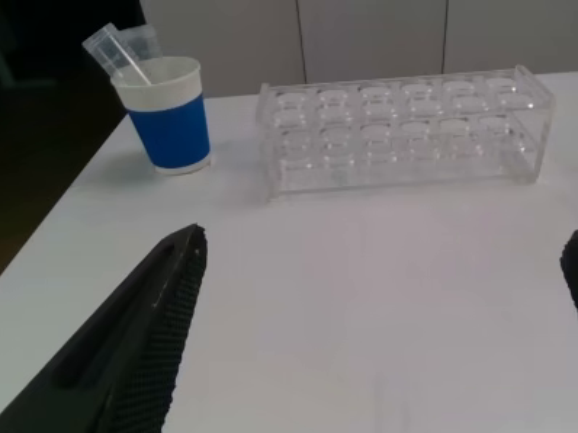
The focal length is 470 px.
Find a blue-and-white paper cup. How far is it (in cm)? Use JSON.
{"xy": [163, 103], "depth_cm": 40.5}
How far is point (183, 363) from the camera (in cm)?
28.4
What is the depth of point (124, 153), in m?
0.503
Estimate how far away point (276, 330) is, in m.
0.299
